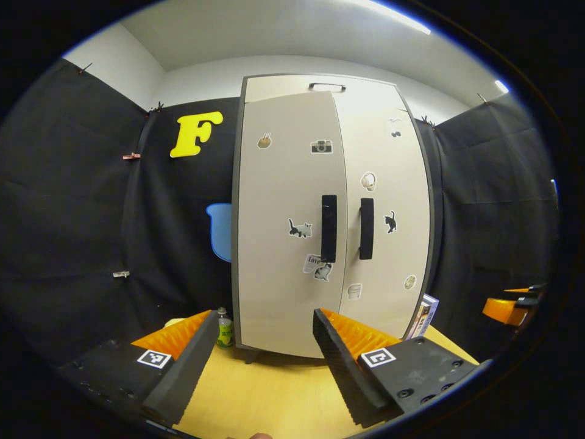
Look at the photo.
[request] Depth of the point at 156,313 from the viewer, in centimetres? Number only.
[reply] 77
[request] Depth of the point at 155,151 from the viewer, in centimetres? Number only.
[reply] 81
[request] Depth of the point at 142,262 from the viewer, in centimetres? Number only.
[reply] 76
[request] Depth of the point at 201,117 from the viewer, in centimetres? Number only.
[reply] 84
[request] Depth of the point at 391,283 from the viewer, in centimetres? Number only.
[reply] 42
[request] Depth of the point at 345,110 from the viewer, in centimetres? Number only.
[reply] 45
